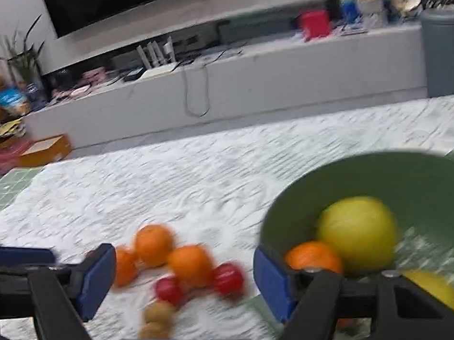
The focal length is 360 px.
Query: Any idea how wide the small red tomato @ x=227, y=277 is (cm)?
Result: 2.8 cm
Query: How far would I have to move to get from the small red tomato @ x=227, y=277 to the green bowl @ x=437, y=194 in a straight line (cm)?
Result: 20.3 cm
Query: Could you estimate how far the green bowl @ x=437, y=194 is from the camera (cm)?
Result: 25.9 cm
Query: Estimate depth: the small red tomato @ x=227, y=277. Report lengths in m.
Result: 0.304 m
